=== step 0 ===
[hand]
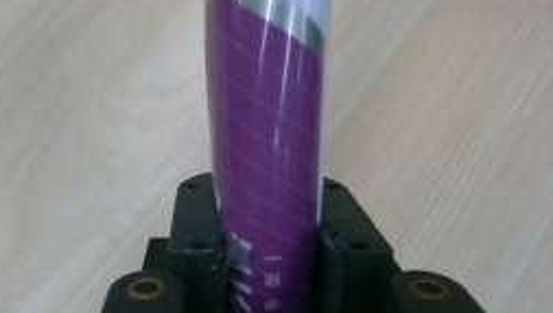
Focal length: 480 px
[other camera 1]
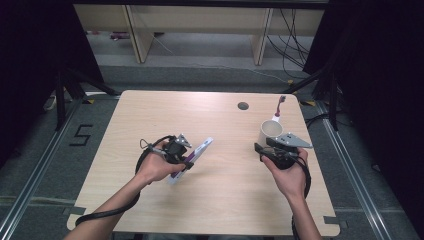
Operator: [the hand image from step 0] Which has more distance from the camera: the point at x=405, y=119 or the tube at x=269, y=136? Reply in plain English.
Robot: The point at x=405, y=119 lies farther out.
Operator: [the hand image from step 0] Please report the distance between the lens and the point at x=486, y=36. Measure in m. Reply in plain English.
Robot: Roughly 0.198 m from the viewpoint.
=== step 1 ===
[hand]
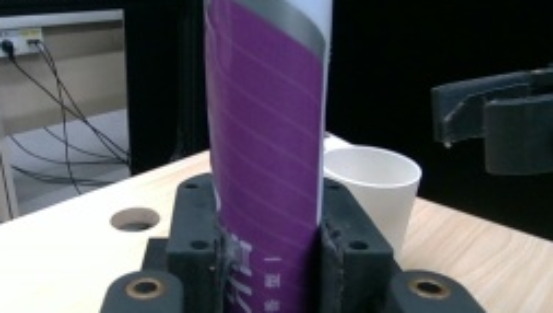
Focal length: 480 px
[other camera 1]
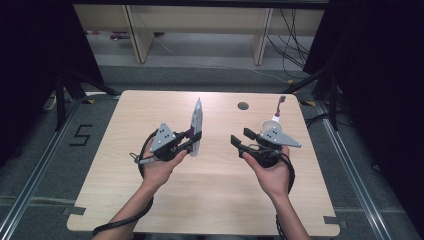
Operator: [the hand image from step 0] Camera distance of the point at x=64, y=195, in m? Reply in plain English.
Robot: That's 0.156 m.
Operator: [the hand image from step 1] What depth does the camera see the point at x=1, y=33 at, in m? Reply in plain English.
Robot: That's 1.372 m.
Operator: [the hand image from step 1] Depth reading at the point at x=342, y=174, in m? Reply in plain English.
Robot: Estimated at 0.406 m.
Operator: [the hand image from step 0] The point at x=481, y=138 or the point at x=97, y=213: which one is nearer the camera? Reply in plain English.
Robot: the point at x=97, y=213
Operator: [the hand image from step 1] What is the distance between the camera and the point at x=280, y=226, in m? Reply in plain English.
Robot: Roughly 0.082 m.
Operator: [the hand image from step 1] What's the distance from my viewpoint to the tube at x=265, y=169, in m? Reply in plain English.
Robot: Somewhere near 0.080 m.
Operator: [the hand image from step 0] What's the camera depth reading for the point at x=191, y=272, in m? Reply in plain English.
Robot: I'd estimate 0.074 m.
